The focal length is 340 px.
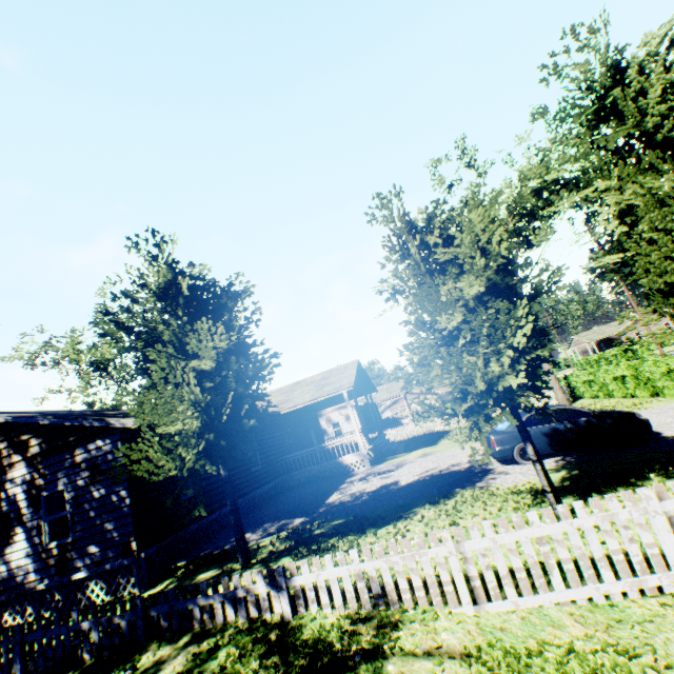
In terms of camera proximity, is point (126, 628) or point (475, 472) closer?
point (126, 628)

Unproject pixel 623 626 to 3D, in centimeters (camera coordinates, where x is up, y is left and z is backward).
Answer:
(-351, -349, -409)

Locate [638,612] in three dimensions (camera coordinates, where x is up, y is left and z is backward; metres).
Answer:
(-3.45, -3.78, -4.22)

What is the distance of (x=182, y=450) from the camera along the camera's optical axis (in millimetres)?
6863

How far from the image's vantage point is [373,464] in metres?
18.8

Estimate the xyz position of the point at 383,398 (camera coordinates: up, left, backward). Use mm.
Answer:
(-8375, -6371, -45812)

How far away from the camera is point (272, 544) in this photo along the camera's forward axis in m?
8.41

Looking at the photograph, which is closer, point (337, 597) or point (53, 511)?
point (337, 597)

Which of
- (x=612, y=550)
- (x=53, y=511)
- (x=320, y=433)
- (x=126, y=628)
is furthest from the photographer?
(x=320, y=433)

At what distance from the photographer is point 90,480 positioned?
10.0 m

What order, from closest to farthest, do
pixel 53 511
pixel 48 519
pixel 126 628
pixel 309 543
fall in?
pixel 126 628 → pixel 309 543 → pixel 48 519 → pixel 53 511

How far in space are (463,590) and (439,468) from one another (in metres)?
9.38

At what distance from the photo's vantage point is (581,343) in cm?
6769

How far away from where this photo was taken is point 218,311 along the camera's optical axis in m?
8.57

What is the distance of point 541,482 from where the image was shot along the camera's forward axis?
21.0 feet

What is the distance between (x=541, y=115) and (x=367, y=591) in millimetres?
28173

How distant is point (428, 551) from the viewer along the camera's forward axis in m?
4.99

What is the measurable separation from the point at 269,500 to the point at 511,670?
14.0m

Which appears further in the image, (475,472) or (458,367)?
(475,472)

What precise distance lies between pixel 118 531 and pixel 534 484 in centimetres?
1141

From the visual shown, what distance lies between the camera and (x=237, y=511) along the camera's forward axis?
25.3 ft

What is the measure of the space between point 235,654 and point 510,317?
259 inches

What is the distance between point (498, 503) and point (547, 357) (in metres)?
4.05
